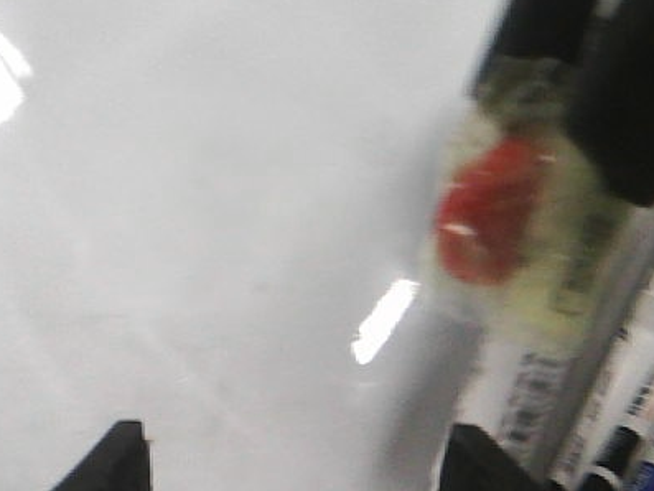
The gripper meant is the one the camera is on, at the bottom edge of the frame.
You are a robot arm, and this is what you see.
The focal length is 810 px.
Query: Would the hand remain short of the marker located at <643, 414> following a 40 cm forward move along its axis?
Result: no
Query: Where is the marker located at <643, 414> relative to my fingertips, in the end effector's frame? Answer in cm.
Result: 18.6 cm to the right, then 15.8 cm down, then 27.0 cm forward
